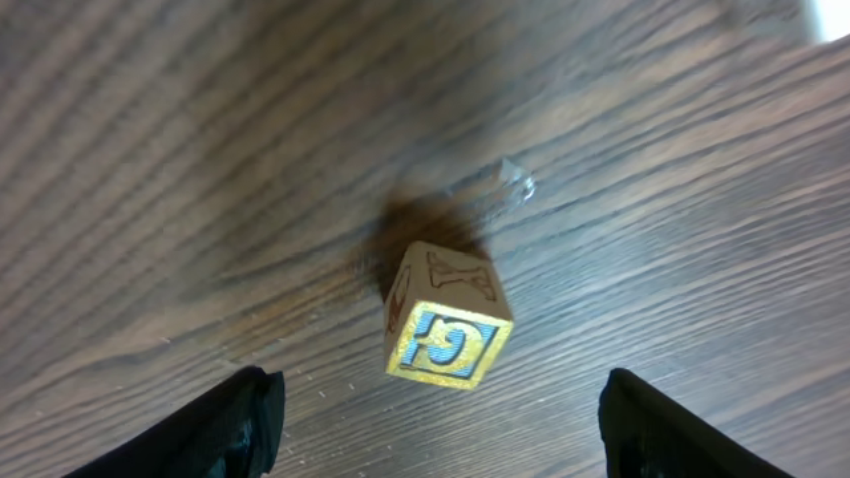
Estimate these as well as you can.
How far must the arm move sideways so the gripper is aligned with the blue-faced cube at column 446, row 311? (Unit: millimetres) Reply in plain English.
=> My estimate is 6 millimeters to the right.
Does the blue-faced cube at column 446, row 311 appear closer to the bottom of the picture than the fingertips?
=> No.
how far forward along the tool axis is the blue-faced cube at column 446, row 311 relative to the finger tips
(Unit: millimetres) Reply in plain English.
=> That'd be 24 millimeters.
